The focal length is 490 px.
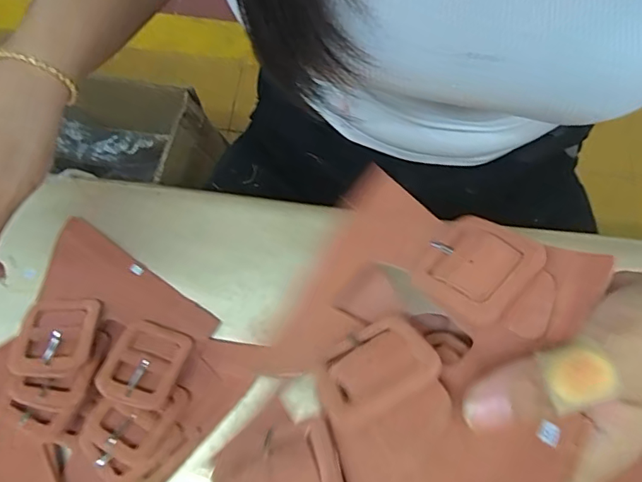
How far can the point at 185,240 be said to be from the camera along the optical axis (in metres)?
0.40

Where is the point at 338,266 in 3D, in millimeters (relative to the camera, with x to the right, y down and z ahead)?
(13, 17, 330)

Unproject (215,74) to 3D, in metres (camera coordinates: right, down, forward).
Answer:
(-0.249, -0.401, 1.189)

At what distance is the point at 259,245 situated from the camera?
15.43 inches

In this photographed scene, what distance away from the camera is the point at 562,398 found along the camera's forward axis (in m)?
0.16

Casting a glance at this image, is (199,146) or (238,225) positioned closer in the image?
(238,225)

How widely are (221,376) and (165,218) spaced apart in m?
0.13

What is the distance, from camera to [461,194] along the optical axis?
1.315 feet

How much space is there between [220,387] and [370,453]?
0.693ft

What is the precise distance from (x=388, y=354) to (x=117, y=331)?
0.24 meters

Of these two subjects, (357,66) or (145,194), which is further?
(145,194)

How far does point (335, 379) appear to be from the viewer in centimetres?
20.0

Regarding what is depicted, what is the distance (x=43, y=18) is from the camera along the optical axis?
0.947 feet

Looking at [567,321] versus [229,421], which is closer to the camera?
[567,321]

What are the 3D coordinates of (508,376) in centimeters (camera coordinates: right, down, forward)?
(6.7, 4.7, 17.2)

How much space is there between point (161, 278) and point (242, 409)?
0.372 ft

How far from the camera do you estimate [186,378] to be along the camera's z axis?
35.5 cm

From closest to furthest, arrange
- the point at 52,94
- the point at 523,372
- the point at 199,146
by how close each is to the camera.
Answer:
the point at 523,372
the point at 52,94
the point at 199,146

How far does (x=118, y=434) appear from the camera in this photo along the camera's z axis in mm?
338

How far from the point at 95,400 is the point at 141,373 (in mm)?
42

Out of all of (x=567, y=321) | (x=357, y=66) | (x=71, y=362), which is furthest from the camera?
(x=71, y=362)

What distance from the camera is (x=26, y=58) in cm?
27.8

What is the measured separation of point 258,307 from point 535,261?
224mm
